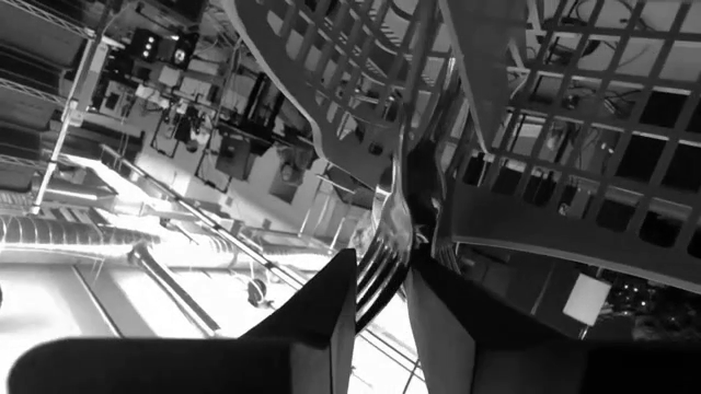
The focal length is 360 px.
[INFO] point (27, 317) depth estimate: 3.0 meters
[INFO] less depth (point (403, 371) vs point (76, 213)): point (403, 371)
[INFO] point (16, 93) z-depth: 1.6 meters
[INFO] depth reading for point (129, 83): 4.4 meters
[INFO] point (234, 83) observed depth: 3.9 meters
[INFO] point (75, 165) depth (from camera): 4.5 meters
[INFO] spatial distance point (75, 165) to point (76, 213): 0.8 meters
